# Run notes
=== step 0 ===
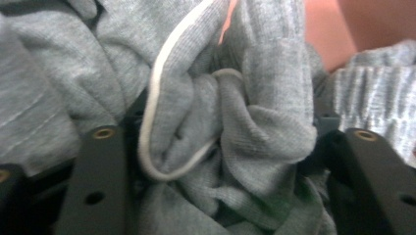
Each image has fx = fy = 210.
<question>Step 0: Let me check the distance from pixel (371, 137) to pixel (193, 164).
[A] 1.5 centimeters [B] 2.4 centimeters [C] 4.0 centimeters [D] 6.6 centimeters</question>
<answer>D</answer>
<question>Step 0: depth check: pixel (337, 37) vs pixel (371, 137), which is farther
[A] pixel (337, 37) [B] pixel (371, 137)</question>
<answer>A</answer>
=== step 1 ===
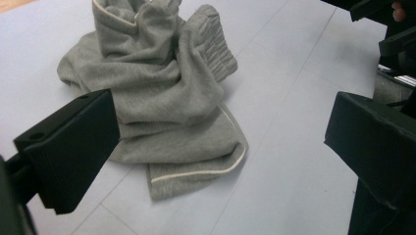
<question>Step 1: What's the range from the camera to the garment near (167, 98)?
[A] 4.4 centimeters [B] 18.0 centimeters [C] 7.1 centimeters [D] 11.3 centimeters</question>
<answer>B</answer>
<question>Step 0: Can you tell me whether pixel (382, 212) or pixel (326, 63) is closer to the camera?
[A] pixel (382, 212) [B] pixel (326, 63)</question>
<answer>A</answer>
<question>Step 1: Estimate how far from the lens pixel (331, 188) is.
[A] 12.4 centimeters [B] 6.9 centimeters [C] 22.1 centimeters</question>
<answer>C</answer>
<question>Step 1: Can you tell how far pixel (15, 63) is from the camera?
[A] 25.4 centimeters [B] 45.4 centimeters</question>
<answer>A</answer>
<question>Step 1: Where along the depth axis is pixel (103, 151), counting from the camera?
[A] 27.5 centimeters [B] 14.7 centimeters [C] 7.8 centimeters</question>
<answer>C</answer>
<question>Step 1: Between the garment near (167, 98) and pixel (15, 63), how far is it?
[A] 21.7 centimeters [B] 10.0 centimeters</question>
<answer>A</answer>
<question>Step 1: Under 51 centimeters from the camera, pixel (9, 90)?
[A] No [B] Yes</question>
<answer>B</answer>
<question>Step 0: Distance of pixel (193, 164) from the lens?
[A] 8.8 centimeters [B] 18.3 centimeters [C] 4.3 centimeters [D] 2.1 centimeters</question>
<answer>A</answer>
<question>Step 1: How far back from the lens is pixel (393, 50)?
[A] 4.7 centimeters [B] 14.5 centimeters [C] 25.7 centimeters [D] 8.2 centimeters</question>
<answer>C</answer>
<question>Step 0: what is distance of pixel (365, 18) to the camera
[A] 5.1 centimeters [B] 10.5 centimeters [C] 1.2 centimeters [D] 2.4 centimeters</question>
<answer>B</answer>
